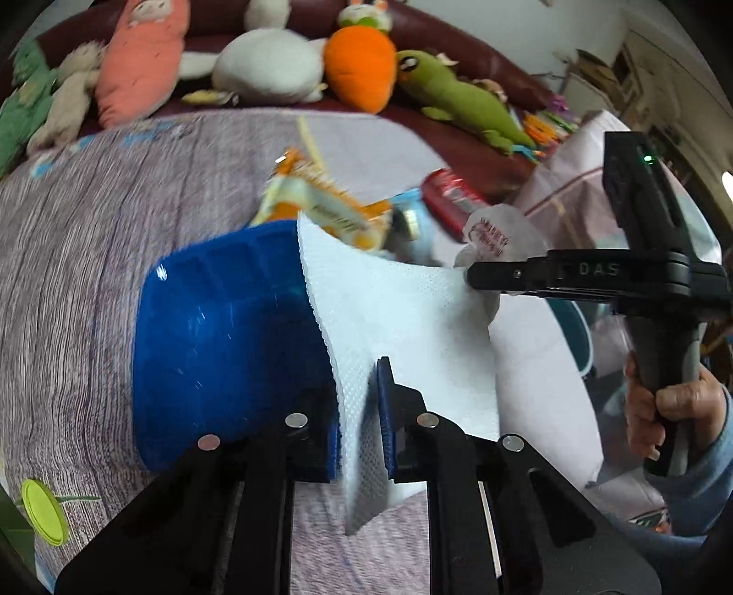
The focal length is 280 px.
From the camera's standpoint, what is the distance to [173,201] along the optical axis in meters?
0.243

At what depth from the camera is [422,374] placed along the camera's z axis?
14.8 cm

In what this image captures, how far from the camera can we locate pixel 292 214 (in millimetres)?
206

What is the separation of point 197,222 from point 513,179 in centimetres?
88.9

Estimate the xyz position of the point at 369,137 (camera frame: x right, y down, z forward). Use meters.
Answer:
(0.019, -0.273, 0.425)

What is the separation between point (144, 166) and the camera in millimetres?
262

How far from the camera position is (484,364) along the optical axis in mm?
169

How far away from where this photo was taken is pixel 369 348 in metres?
0.128

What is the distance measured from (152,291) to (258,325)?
0.082m

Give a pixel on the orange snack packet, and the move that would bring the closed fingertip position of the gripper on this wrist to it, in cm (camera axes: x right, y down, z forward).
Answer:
(330, 211), offset (-2.1, -10.0, 7.5)

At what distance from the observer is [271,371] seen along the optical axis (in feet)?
0.571

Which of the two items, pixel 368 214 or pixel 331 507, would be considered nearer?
pixel 331 507

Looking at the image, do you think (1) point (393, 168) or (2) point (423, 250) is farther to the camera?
(1) point (393, 168)

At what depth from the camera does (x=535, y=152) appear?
3.425ft

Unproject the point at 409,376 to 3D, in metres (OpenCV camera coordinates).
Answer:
(0.027, 0.042, 0.144)

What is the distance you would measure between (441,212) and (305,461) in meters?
0.327

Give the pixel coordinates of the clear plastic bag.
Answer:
[497, 234]

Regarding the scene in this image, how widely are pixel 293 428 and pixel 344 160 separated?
0.369m

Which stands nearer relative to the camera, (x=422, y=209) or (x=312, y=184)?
(x=312, y=184)
